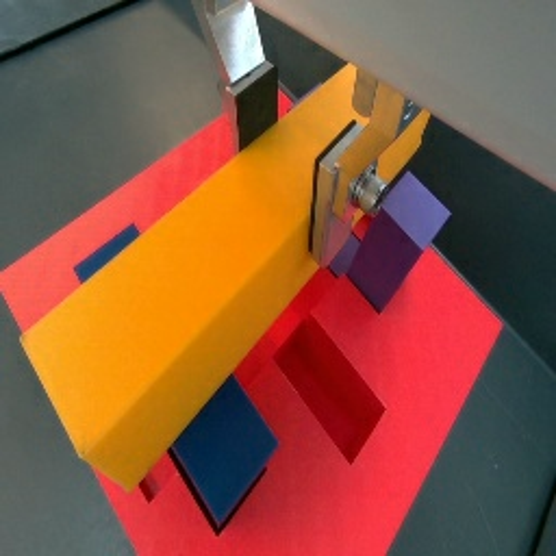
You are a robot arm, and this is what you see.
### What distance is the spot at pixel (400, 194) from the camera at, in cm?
18.7 cm.

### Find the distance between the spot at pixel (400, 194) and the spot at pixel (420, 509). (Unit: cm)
16.3 cm.

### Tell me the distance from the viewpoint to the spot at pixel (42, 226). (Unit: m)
0.271 m.

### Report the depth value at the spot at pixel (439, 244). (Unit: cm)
31.4 cm.

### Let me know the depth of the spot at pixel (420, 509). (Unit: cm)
23.1 cm.

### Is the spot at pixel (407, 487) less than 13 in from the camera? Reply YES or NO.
YES.

